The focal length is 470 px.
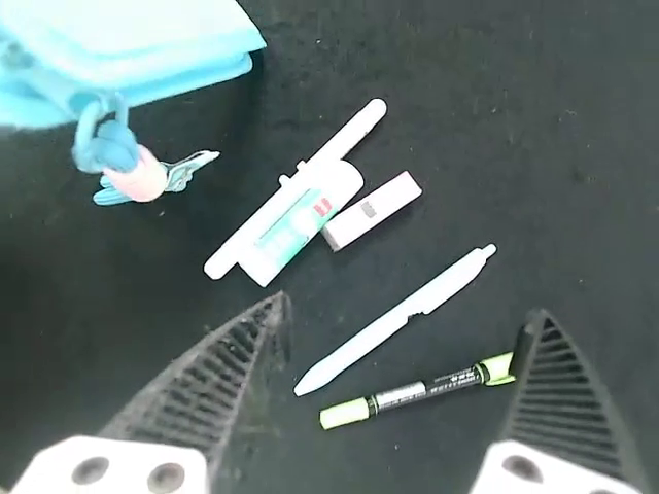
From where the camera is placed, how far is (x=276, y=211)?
26.2cm

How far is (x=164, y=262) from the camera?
0.249m

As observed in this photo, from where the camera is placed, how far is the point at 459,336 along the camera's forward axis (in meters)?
0.275

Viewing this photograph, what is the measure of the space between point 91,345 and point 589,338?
0.287m

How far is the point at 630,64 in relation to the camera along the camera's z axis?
322 millimetres

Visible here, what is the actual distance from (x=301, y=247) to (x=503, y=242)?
125mm

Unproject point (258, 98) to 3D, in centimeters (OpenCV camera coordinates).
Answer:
(-3.7, -8.2, 27.1)

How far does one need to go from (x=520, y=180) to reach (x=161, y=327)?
0.231m

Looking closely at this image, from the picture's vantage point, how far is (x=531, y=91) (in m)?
0.305

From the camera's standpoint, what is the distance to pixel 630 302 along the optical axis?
29.8 centimetres

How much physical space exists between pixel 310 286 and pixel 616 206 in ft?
0.681

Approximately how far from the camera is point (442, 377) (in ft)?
0.885

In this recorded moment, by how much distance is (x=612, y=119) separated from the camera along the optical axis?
31.3cm

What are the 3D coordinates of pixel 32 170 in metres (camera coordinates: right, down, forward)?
(-0.151, -0.036, 0.243)
